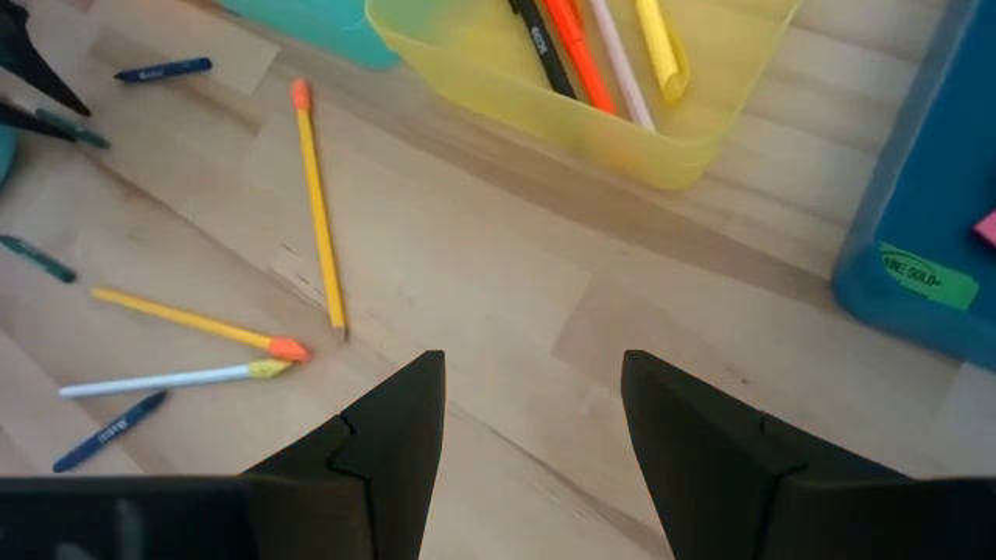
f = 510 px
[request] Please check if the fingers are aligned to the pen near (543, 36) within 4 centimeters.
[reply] no
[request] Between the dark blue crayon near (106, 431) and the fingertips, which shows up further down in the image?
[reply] the dark blue crayon near (106, 431)
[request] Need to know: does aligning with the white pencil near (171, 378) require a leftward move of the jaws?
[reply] yes
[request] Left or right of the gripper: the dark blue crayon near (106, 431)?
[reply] left
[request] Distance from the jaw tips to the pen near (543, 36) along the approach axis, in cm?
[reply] around 22 centimeters
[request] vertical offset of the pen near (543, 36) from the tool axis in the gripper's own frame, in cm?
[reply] 9 centimeters up
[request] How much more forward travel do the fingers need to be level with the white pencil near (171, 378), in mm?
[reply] around 169 millimeters
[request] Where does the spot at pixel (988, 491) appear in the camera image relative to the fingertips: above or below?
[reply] below
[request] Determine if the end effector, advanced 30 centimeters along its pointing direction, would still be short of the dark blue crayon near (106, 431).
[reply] no
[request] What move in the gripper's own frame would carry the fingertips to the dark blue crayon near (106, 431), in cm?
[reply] 25 centimeters to the left, 14 centimeters down, 16 centimeters forward
